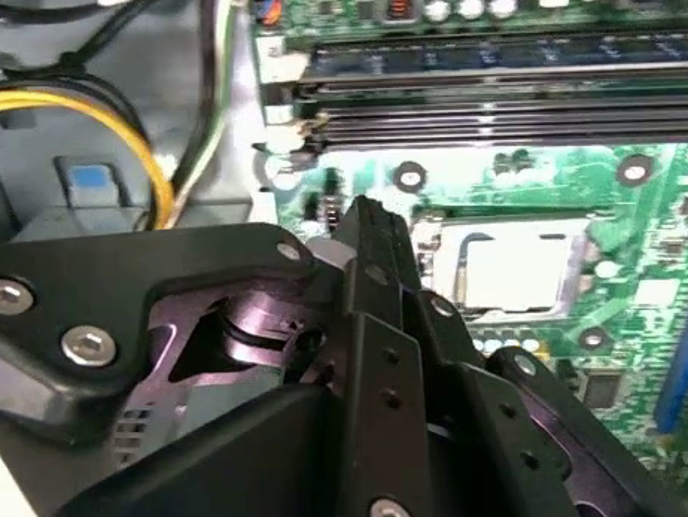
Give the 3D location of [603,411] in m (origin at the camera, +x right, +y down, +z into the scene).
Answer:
(0.117, 0.069, 0.267)

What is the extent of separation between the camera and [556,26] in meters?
0.178

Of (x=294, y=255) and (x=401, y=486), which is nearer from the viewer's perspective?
(x=401, y=486)

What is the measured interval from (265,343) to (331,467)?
4.6 centimetres

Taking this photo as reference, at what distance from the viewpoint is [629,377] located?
254mm

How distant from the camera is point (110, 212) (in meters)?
0.226

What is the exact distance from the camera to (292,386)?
0.088m

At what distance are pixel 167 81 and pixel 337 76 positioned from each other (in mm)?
73

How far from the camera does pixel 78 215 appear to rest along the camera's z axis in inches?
8.89

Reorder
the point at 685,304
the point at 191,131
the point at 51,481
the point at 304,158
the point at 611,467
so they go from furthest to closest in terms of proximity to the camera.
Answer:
the point at 685,304 → the point at 191,131 → the point at 304,158 → the point at 611,467 → the point at 51,481

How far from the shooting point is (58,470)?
0.065m

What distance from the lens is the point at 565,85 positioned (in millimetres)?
186

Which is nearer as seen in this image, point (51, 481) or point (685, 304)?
point (51, 481)

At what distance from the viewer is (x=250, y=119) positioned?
0.207 m

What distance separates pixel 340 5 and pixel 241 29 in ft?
0.107

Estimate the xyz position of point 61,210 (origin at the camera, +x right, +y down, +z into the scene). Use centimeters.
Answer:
(-11.1, -1.9, 22.8)
